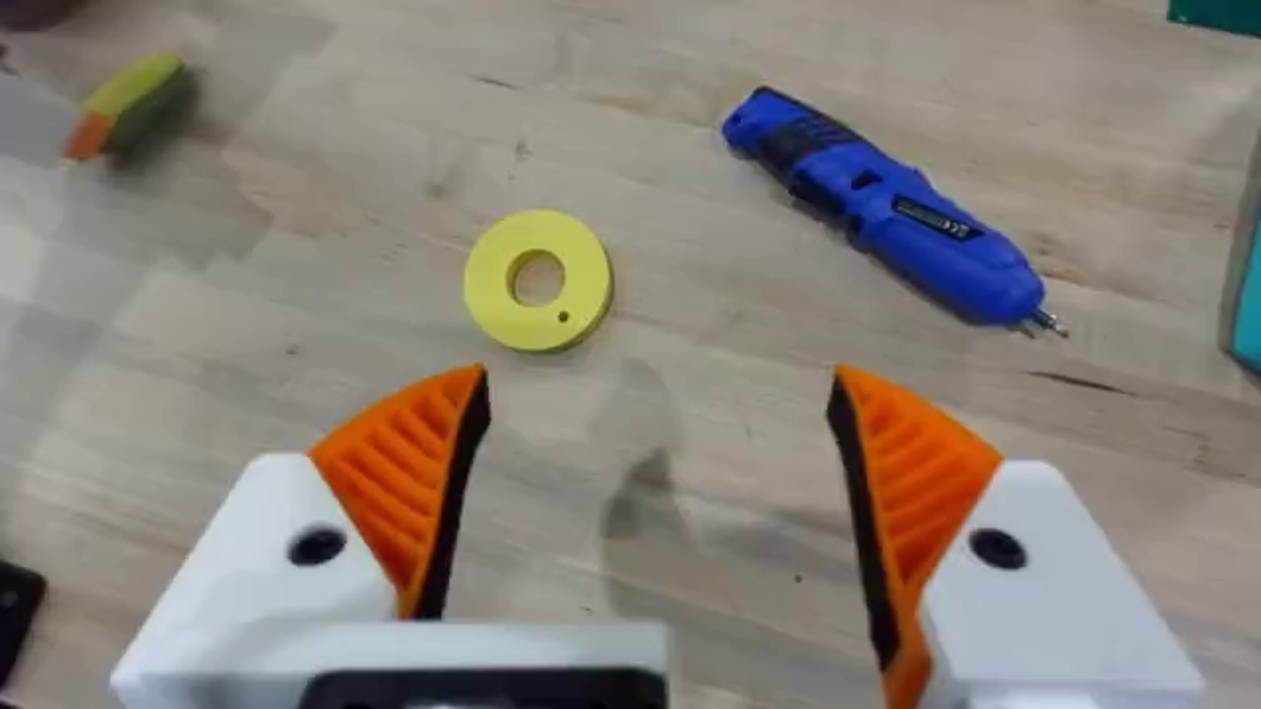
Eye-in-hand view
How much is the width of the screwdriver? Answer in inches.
2.0 inches
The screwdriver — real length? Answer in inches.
9.2 inches
